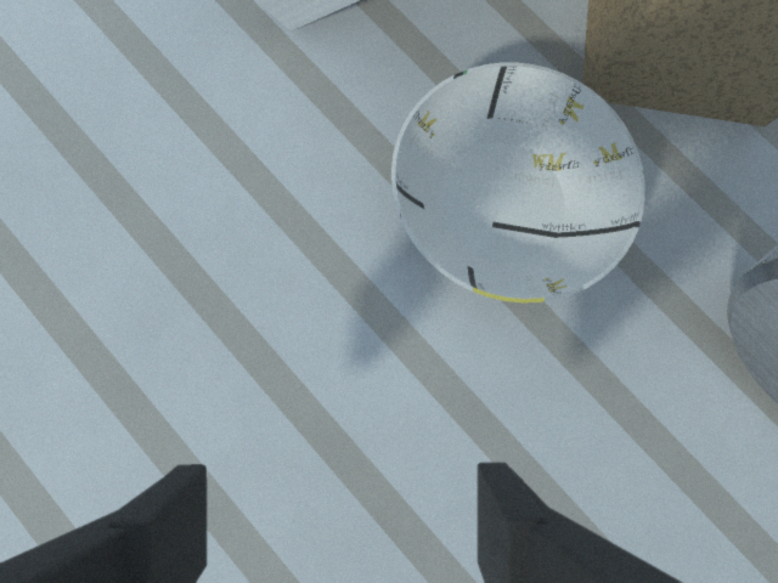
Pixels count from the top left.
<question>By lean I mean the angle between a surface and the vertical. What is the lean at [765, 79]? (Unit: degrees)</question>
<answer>0</answer>
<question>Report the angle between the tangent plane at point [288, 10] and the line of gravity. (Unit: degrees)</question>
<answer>0</answer>
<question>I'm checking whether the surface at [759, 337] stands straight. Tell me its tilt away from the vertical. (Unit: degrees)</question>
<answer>0</answer>
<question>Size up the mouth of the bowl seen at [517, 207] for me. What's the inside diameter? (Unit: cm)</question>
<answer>8.3</answer>
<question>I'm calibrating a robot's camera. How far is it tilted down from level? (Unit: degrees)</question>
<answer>78</answer>
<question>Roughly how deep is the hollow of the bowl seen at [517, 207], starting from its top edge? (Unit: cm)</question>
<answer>2.2</answer>
